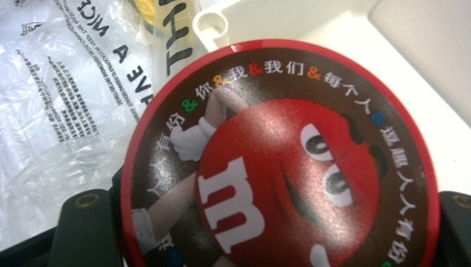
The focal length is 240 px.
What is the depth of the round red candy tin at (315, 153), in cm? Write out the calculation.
Actual span ~ 8.0 cm
Endpoints: (128, 153), (427, 153)
Span in the image = 427 - 128 = 299 px
Distance = focal length * actual span / span in the image = 240 * 8.0 / 299 = 6.4 cm
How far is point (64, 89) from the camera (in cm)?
19.8
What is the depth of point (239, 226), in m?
0.06
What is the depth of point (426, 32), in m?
0.20
